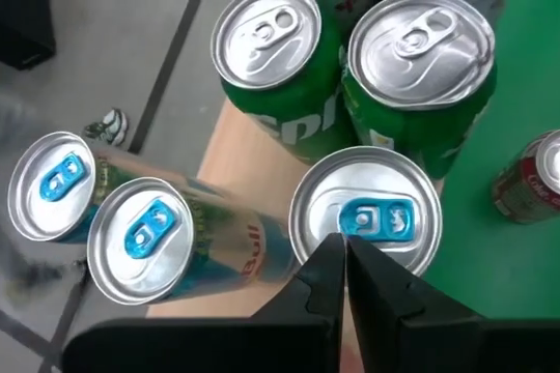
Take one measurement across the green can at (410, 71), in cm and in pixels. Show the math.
True span ≈ 6.0 cm
Edges: (351, 41), (485, 109)
Apparent span = √((485 − 351)² + (109 − 41)²) = 150 px
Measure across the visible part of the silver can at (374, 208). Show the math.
True span ≈ 5.1 cm
Edges: (293, 200), (441, 216)
Apparent span = √((441 − 293)² + (216 − 200)²) = 149 px
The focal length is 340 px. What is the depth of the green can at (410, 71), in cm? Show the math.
Depth = focal length × true span / apparent span = 340 × 6.0 / 150 = 13.6 cm
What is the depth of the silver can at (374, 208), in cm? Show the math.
Depth = focal length × true span / apparent span = 340 × 5.1 / 149 = 11.6 cm
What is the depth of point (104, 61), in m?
1.695
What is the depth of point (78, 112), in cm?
167.4
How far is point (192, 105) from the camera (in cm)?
150.0
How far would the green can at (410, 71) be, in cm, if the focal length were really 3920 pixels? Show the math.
Depth = focal length × true span / apparent span = 3920 × 6.0 / 150 = 156.8 cm
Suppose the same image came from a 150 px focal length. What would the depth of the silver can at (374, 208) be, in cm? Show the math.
Depth = focal length × true span / apparent span = 150 × 5.1 / 149 = 5.1 cm
